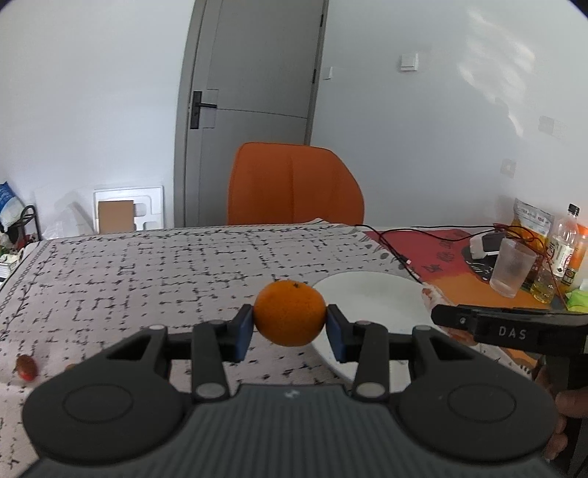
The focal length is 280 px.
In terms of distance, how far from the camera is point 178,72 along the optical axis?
1.258 metres

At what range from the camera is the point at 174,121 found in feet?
4.540

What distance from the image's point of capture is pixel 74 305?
0.819 feet

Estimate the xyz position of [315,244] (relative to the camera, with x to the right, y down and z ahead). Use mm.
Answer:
(44, -3, 501)

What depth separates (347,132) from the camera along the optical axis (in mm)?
1396

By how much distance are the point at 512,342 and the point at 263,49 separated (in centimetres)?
182.6

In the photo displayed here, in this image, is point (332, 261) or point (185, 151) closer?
point (332, 261)

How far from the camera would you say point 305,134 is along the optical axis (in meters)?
1.752

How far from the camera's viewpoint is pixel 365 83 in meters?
1.198

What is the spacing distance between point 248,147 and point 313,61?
1256mm

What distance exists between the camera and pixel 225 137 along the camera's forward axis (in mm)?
1551

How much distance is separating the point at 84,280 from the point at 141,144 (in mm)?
1382

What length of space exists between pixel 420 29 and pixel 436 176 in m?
0.675

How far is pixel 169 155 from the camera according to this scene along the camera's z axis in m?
1.463

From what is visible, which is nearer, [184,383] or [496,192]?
[184,383]

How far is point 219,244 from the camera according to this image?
1.496 ft

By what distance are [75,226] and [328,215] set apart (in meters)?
1.370

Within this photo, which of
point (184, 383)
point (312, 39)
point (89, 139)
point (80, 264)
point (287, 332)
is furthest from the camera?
point (312, 39)

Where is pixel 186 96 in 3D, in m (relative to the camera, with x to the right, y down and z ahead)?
(-0.616, -0.873, 1.337)

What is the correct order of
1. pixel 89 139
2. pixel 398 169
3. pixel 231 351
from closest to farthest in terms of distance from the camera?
pixel 231 351 → pixel 398 169 → pixel 89 139

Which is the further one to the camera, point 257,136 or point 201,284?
point 257,136

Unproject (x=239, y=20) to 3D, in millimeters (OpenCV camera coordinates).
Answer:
(-323, -1383, 1229)

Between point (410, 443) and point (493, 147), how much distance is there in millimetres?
950
